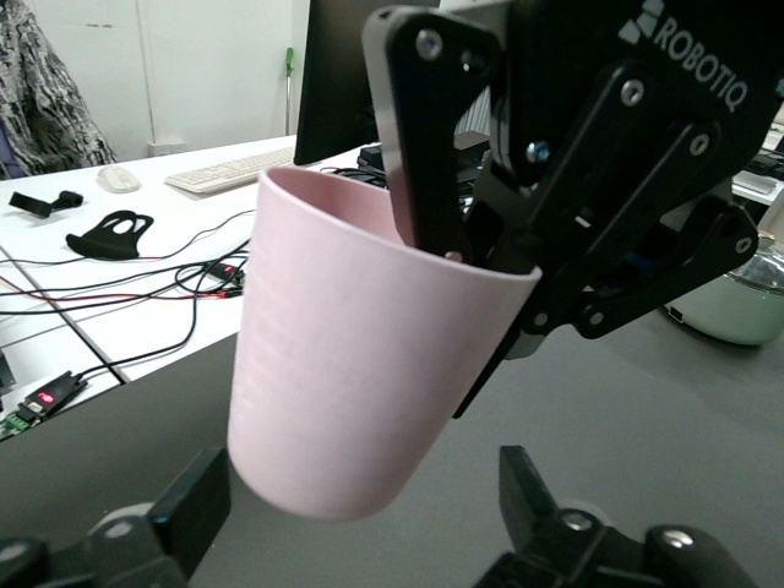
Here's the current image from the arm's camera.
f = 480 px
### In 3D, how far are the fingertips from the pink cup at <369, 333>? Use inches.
About 2.9 in.

